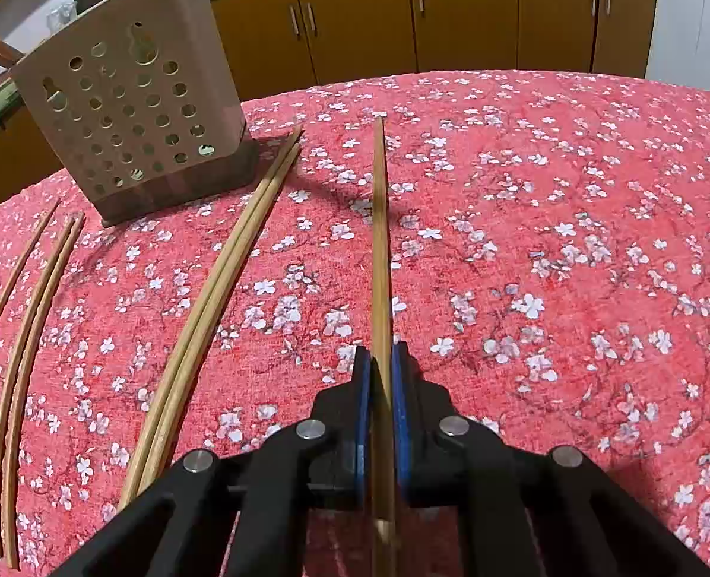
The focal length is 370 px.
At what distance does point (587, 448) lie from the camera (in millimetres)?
97

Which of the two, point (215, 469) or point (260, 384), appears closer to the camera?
point (215, 469)

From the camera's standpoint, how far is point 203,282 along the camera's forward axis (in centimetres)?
17.3

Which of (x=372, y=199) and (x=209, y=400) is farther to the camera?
(x=372, y=199)

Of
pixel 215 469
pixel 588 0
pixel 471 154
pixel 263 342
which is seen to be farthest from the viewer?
pixel 588 0

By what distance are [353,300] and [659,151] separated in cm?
24.7

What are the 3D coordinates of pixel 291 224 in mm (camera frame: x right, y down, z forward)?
(-33, -33, 187)

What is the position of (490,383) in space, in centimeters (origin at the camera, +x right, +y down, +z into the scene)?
(4.7, 3.4, 12.0)

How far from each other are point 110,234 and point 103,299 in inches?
2.61

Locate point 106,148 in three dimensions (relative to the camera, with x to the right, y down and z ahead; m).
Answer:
(-0.159, -0.084, 0.180)

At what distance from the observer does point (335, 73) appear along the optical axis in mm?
1171

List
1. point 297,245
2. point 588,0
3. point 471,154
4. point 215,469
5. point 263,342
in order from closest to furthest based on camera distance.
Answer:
1. point 215,469
2. point 263,342
3. point 297,245
4. point 471,154
5. point 588,0

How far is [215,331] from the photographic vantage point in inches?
6.03

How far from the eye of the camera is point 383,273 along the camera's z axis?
0.15m

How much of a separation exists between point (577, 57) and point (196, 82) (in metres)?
1.61

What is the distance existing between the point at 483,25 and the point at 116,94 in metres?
1.35

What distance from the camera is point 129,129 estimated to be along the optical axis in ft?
0.57

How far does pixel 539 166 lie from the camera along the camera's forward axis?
188 millimetres

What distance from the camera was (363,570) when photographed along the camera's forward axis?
0.294 ft

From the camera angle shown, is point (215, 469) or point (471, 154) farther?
point (471, 154)

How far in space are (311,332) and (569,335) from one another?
102 mm

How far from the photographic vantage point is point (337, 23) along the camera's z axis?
101.4cm

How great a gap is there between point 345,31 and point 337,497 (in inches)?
52.89
